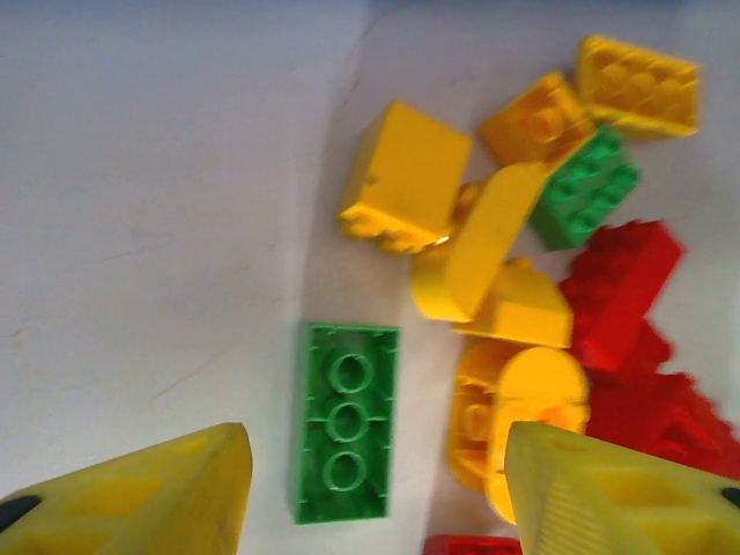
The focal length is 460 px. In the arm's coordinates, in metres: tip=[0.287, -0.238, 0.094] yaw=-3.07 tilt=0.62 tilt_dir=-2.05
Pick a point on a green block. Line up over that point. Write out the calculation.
Green block: at (340, 471)
Spot straight below the gripper: (312, 394)
Error right in the image ≈ 0.010 m
Error up in the image ≈ -0.026 m
Image right, in the arm's axes = (cos(yaw), sin(yaw)) = (cos(-3.07), sin(-3.07)) = (-0.997, -0.072)
Image up, in the arm's axes = (-sin(yaw), cos(yaw)) = (0.072, -0.997)
Move = error right × image right + error up × image up = 0.010 × (-0.997, -0.072) + (-0.026) × (0.072, -0.997) = (-0.012, 0.025) m
New position = tip + move = (0.287, -0.238) + (-0.012, 0.025) = (0.275, -0.213) m
Length of the move = √((-0.012)² + 0.025²) = 0.028 m
Lined up before moving (within 0.02 m)? 0.028 ≥ 0.02, so no
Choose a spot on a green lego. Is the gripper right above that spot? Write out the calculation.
Green lego: at (582, 193)
Spot straight below the gripper: (312, 394)
Error right in the image ≈ 0.110 m
Error up in the image ≈ 0.074 m
Image right, in the arm's axes = (cos(yaw), sin(yaw)) = (cos(-3.07), sin(-3.07)) = (-0.997, -0.072)
Image up, in the arm's axes = (-sin(yaw), cos(yaw)) = (0.072, -0.997)
Move = error right × image right + error up × image up = 0.110 × (-0.997, -0.072) + 0.074 × (0.072, -0.997) = (-0.104, -0.082) m
New position = tip + move = (0.287, -0.238) + (-0.104, -0.082) = (0.183, -0.320) m
Length of the move = √((-0.104)² + (-0.082)²) = 0.132 m
Lined up (within 0.02 m)? 0.132 ≥ 0.02, so no
